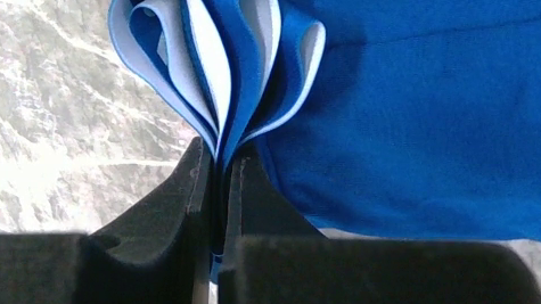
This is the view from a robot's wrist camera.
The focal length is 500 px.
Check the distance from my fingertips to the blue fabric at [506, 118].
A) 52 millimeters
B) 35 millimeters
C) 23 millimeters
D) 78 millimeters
D)
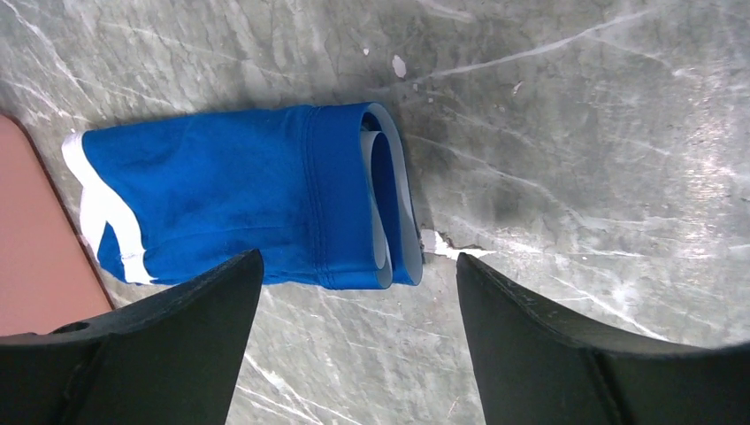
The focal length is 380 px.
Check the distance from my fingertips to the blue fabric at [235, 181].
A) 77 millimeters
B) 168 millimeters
A)
